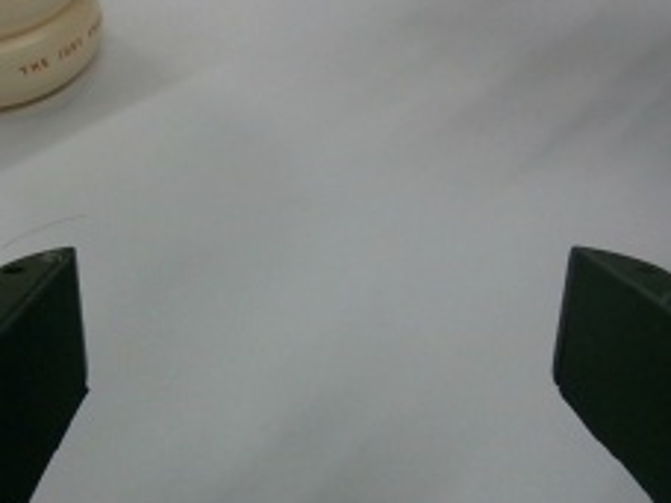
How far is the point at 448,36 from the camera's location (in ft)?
1.127

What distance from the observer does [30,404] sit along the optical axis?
2.91 inches

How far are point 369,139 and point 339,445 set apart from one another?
0.141 m

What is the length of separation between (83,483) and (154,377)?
0.036 meters

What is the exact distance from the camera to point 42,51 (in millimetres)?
247

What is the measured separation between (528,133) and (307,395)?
169 millimetres

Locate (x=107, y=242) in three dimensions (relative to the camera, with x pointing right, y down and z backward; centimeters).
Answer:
(-8.1, -0.3, -22.0)

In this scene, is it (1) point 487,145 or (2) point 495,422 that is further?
(1) point 487,145

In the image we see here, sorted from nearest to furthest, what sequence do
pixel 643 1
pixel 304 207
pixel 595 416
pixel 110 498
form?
pixel 595 416 → pixel 110 498 → pixel 304 207 → pixel 643 1

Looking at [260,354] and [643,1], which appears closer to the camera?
[260,354]

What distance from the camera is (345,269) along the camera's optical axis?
0.744ft

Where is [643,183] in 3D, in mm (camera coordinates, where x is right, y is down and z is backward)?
(127, -28, -279)

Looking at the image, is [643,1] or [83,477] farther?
[643,1]

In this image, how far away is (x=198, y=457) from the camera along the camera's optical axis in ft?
0.570

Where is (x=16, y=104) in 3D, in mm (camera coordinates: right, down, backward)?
(-139, -64, -263)

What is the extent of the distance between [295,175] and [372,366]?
3.54 inches

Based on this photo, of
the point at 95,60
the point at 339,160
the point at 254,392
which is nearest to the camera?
the point at 254,392

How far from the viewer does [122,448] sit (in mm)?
172

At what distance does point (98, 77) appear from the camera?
0.932 feet

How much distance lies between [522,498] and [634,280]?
0.357ft

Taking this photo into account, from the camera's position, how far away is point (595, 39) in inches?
14.04

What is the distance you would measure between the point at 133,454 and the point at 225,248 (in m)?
0.080

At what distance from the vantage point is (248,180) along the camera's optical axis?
25.0 cm
